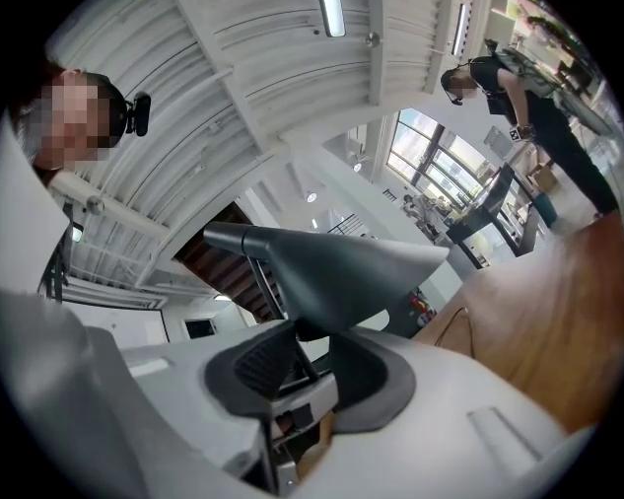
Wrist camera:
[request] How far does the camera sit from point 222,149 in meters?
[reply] 1.32 metres
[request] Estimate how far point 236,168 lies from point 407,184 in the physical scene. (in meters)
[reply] 7.72 metres
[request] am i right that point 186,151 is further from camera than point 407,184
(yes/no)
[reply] no
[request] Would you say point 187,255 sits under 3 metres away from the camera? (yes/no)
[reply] yes
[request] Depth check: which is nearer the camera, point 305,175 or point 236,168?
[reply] point 236,168
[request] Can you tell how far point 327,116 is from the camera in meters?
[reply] 1.63 metres
